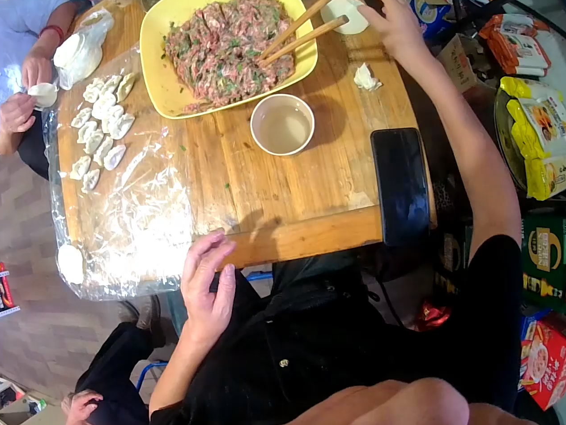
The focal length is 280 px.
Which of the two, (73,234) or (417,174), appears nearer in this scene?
(417,174)

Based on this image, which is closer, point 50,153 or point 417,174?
point 417,174

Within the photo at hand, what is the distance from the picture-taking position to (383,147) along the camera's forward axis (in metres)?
0.37

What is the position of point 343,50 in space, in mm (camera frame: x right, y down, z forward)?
(105, -254, 376)

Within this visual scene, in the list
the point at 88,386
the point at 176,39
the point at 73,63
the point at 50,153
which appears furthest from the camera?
the point at 88,386

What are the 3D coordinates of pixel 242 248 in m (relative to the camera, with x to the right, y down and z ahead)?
(-0.060, 0.054, 0.409)

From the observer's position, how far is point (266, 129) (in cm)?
37.4

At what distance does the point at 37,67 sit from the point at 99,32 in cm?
16.2

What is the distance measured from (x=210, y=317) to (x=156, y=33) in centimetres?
42.4

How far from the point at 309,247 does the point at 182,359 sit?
252mm

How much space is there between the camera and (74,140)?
17.20 inches

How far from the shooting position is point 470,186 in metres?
0.32

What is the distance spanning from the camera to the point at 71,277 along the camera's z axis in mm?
431

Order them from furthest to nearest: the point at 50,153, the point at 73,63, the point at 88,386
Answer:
1. the point at 88,386
2. the point at 50,153
3. the point at 73,63

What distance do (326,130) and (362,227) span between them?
14.9cm

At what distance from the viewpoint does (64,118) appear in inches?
17.08

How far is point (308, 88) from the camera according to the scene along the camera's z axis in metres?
0.39

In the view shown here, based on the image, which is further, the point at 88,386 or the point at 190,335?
the point at 88,386

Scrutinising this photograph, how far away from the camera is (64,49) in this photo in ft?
1.17

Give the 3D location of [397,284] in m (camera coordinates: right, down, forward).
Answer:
(0.456, 0.271, 0.988)

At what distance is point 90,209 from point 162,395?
36.8 cm

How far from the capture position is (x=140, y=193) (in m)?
0.41

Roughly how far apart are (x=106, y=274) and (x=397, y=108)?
574 mm
